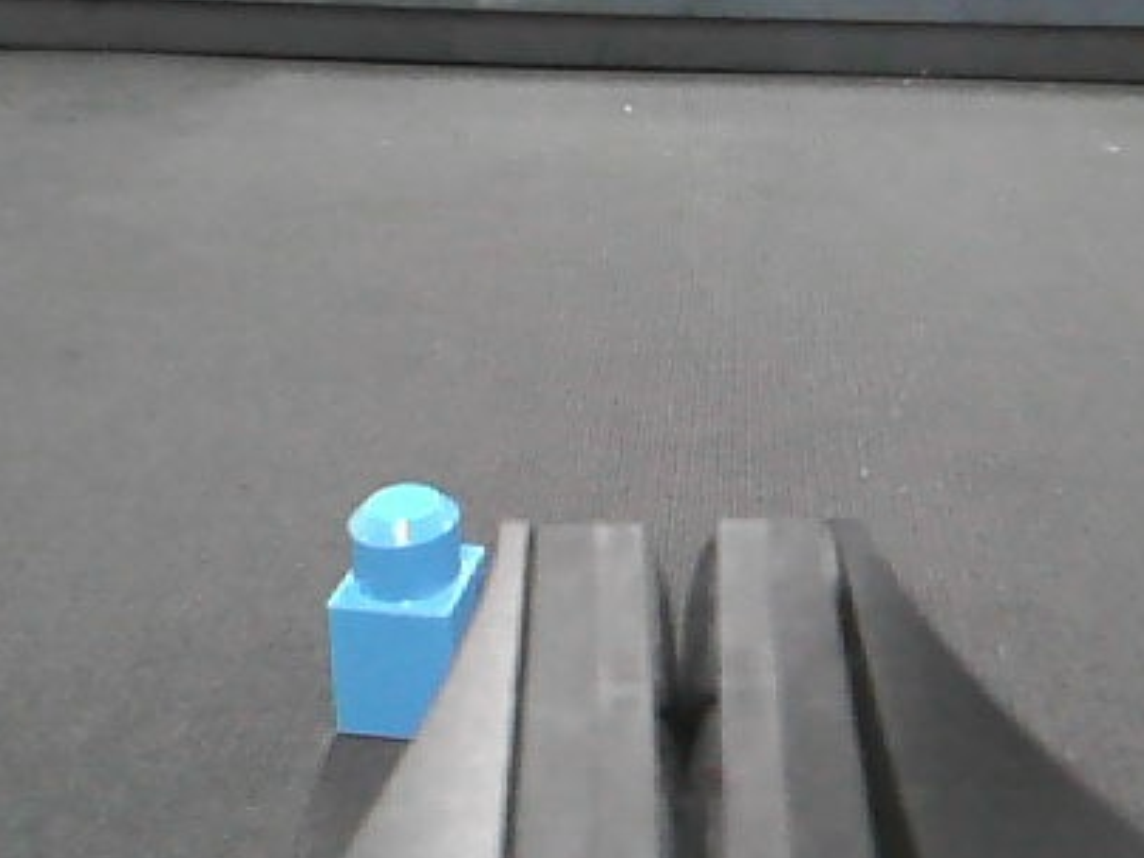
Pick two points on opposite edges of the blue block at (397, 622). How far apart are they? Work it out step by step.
Real span ≈ 6.2 cm
Edge pixels: (371, 734), (431, 484)
Span in pixels = √((431 − 371)² + (734 − 484)²) = 257 px
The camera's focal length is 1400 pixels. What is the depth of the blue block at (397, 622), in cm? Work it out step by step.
Depth = focal length × real span / span in pixels = 1400 × 6.2 / 257 = 33.8 cm
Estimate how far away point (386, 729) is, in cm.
34.5
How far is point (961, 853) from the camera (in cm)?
7.3
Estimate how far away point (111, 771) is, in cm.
33.5
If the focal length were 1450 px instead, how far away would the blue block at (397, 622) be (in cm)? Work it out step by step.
Depth = focal length × real span / span in pixels = 1450 × 6.2 / 257 = 35.0 cm
